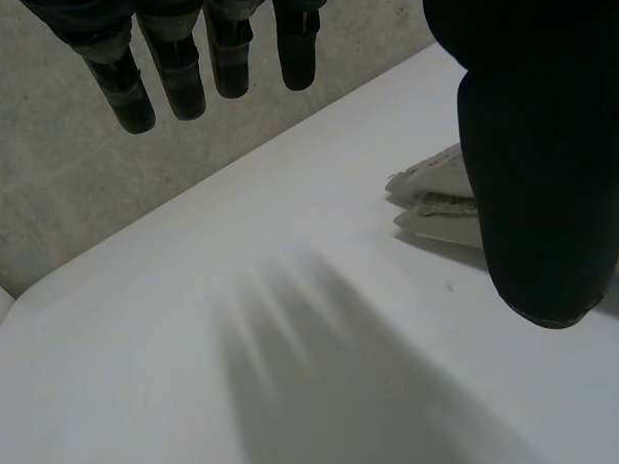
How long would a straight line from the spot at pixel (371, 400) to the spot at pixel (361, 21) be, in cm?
approx 66.2 centimetres

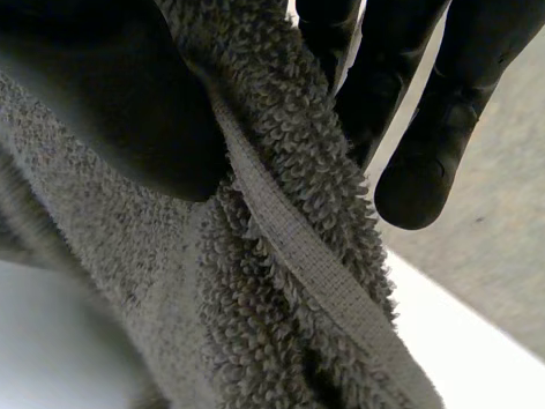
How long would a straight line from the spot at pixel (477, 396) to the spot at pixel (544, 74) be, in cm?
approx 39.4 centimetres

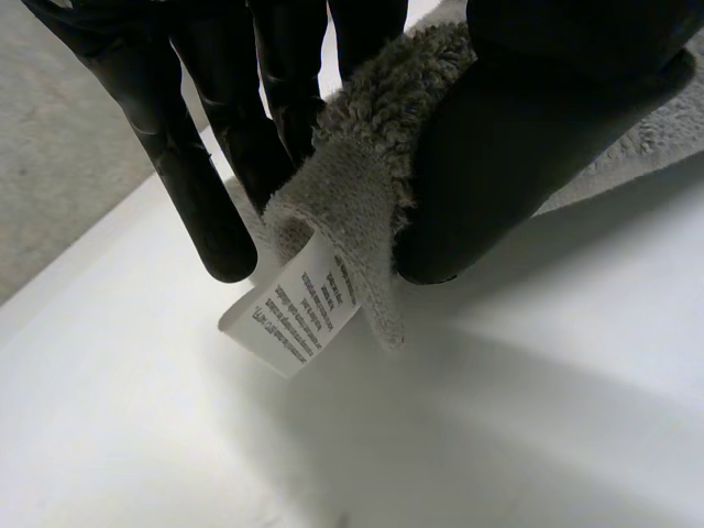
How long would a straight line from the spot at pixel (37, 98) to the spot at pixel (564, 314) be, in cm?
approx 64.3 centimetres

